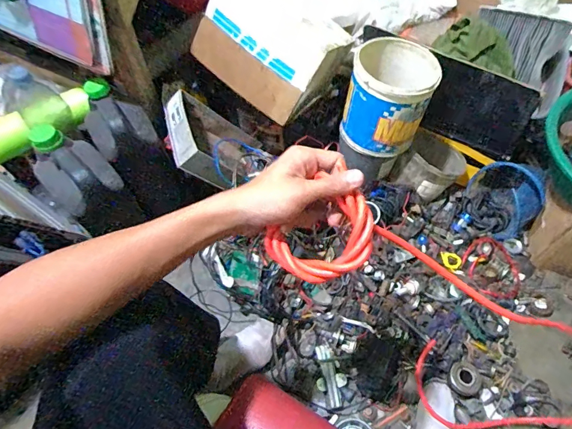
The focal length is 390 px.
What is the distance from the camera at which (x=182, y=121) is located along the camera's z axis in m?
0.85

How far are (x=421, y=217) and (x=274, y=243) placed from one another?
686mm

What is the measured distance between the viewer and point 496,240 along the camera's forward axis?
92.2 centimetres

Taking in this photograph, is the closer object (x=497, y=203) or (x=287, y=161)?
(x=287, y=161)

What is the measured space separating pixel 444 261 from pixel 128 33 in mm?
831

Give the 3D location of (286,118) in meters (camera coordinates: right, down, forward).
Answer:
(0.002, -0.214, 0.874)

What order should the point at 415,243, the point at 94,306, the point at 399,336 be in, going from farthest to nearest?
the point at 415,243 > the point at 399,336 > the point at 94,306

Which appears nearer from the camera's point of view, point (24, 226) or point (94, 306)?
point (94, 306)

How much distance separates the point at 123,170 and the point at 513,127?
2.831ft

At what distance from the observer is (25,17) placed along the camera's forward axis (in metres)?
0.75

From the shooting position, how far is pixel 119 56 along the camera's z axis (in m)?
0.80

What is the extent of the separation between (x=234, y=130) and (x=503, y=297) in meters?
0.76

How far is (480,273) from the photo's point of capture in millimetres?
891

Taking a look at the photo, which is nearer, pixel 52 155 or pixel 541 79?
pixel 52 155

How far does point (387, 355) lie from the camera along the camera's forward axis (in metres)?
0.80

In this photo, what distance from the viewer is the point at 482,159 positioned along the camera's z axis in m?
0.94

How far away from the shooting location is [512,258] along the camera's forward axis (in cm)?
90.8

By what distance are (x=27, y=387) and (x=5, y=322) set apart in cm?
5.4

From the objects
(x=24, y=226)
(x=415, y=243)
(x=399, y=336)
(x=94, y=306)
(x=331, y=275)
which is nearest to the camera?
(x=94, y=306)

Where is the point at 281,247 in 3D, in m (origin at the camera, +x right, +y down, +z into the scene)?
(-0.004, 0.033, 0.390)

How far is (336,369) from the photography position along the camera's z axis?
0.79 metres

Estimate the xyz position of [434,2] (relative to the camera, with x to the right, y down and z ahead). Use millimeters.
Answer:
(392, -560, 1003)

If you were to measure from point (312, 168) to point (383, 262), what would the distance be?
574 millimetres
